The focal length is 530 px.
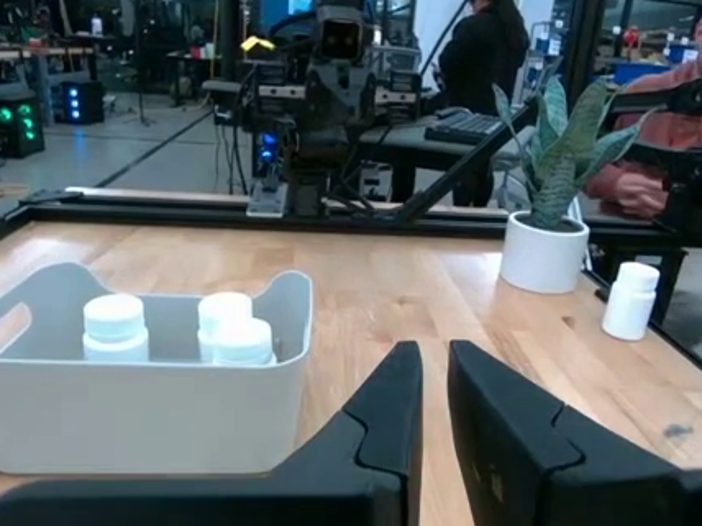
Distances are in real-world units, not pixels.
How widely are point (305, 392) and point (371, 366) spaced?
0.07 metres

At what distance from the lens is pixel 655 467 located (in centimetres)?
5.5

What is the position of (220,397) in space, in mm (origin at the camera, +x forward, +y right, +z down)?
(296, -71, 74)

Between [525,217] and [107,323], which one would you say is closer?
[107,323]

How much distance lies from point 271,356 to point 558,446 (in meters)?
0.28

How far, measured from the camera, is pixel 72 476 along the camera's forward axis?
315mm

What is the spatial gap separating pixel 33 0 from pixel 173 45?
0.92m

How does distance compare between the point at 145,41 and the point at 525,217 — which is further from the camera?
the point at 145,41

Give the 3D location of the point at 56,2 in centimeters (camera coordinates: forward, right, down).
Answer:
(389.6, -210.4, -186.8)

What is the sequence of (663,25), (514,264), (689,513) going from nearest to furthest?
(689,513) < (514,264) < (663,25)

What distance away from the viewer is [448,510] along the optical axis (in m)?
0.31

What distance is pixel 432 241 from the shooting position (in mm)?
759

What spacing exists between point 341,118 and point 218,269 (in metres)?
0.22

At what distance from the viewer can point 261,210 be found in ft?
2.57

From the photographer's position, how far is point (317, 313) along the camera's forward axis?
53.0 centimetres

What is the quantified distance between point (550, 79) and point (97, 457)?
2.034ft

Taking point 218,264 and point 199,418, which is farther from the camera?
point 218,264

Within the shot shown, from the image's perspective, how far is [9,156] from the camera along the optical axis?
3.75 metres

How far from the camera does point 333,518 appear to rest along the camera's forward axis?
1.40 inches

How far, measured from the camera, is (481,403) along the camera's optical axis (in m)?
0.08

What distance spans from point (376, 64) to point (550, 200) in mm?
252

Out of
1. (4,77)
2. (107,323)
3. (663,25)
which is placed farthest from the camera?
(4,77)

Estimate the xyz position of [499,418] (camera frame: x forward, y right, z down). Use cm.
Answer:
(7.2, 2.1, 2.2)
